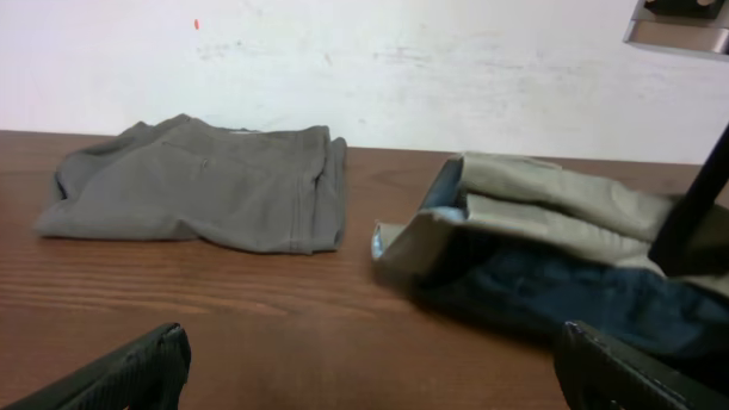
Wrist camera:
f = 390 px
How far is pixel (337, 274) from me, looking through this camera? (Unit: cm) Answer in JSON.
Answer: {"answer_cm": 36.1}
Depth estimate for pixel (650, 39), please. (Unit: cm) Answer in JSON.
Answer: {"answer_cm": 16.1}
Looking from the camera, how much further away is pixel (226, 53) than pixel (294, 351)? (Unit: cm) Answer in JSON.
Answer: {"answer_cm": 24.4}
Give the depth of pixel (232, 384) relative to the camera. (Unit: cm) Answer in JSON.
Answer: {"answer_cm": 26.2}
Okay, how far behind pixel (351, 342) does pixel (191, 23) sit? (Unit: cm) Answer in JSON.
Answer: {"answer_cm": 21.4}
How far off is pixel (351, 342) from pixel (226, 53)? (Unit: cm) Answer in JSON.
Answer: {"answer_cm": 43.1}
